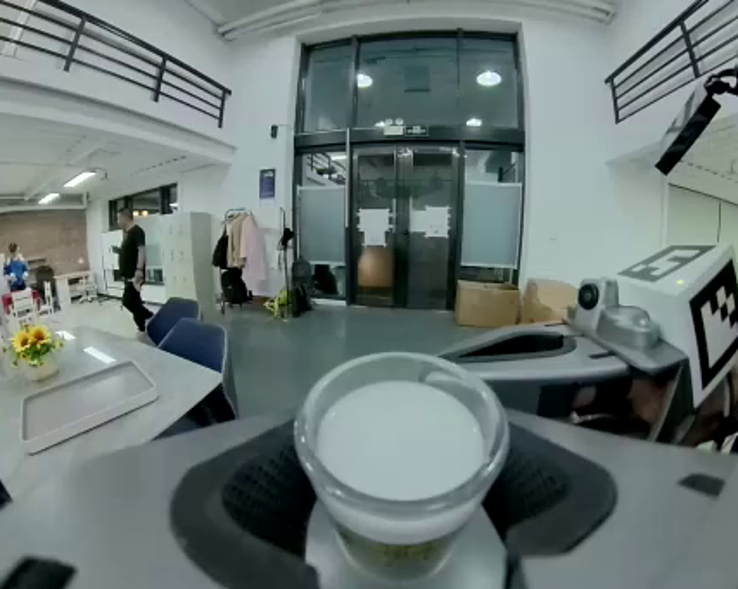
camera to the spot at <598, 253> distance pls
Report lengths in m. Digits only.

2.847

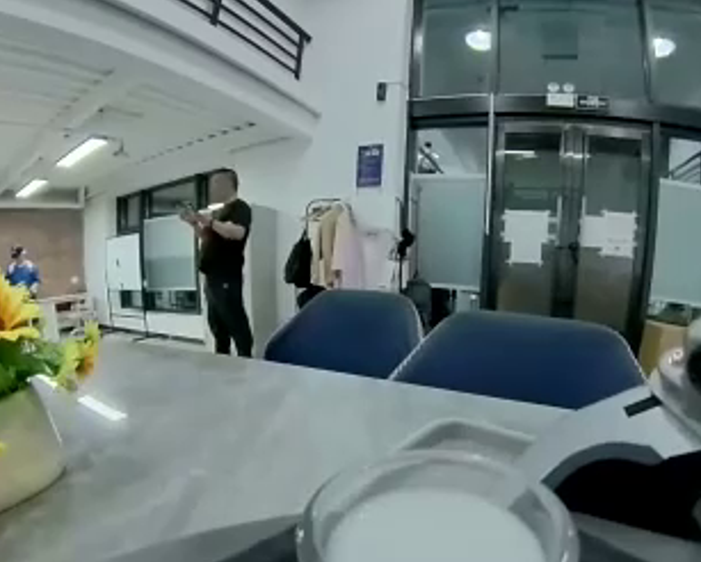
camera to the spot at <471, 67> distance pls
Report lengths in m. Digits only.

3.511

